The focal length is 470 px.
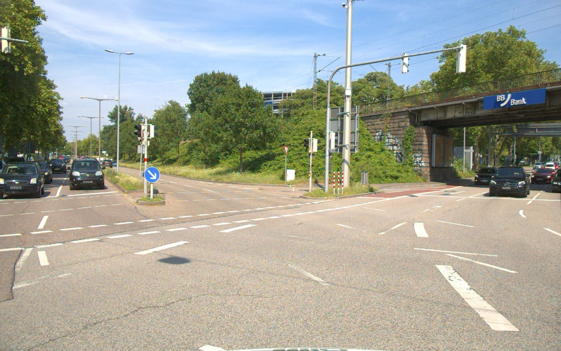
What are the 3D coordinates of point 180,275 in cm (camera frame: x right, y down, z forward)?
(-150, 140, 677)

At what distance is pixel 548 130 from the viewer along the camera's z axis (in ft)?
234

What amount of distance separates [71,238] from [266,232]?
14.1ft

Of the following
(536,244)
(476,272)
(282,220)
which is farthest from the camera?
(282,220)

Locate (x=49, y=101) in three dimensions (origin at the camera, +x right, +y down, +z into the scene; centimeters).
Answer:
(-2496, -722, 4996)

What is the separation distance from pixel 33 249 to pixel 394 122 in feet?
129

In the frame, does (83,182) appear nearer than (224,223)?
No

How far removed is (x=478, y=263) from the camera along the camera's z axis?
303 inches

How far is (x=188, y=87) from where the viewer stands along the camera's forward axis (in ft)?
247

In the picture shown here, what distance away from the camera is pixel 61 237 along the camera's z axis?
1040 centimetres

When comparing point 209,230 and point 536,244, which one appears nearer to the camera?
point 536,244

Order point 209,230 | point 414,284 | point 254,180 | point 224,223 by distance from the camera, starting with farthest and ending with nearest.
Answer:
point 254,180
point 224,223
point 209,230
point 414,284

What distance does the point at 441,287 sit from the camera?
20.1 ft

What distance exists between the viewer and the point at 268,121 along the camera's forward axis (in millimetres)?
44197

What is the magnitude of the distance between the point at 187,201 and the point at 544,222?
502 inches

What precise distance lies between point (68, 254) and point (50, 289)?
2407mm

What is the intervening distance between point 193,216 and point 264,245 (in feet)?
18.1

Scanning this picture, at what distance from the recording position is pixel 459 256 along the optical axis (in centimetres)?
820

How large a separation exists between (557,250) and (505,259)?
5.39ft

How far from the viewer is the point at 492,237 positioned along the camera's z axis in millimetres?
10644

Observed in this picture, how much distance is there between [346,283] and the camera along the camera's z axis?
249 inches

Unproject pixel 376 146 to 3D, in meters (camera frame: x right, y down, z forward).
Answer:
(8.66, -2.37, 44.95)

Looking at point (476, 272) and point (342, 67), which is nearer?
point (476, 272)
